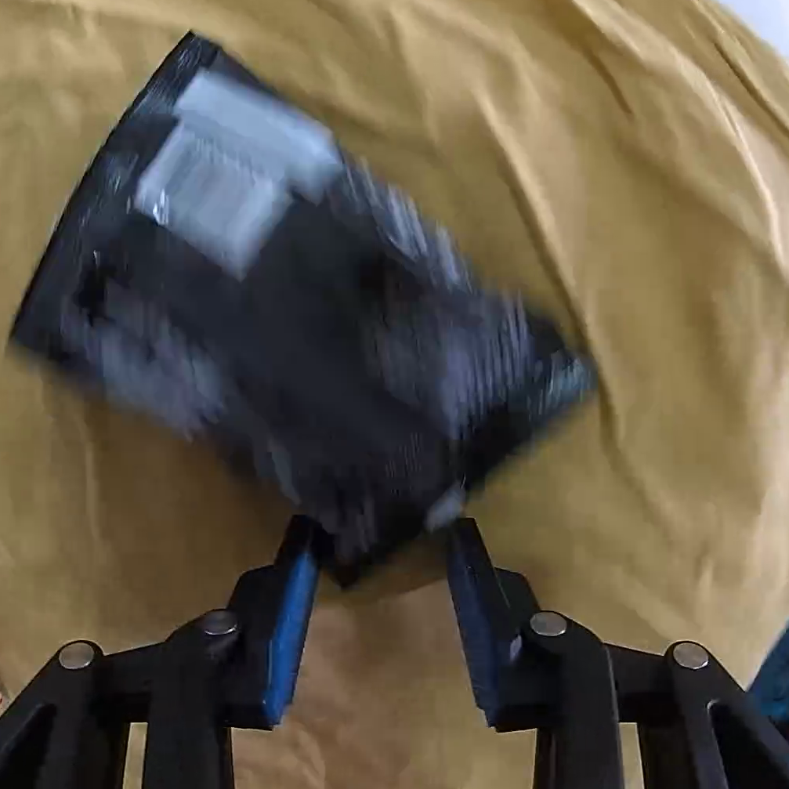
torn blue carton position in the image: not visible
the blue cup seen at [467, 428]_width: not in this picture
